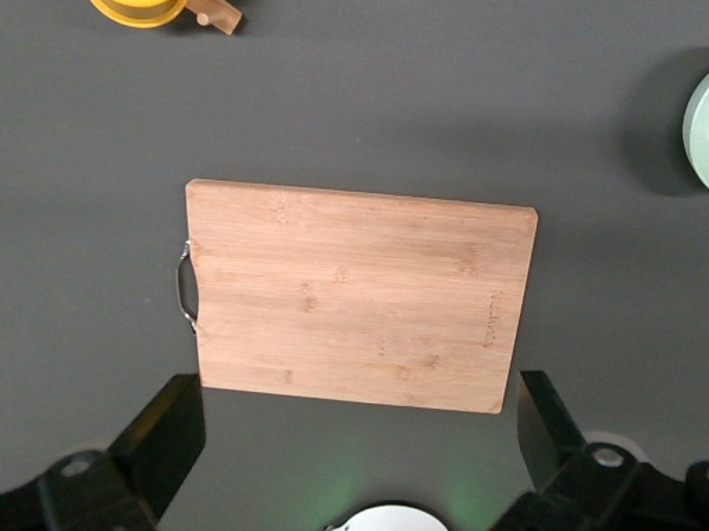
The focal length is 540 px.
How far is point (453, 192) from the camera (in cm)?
50.8
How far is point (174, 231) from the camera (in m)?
0.534
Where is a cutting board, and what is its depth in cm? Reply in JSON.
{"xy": [338, 295], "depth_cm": 53.8}
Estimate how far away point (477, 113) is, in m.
0.481
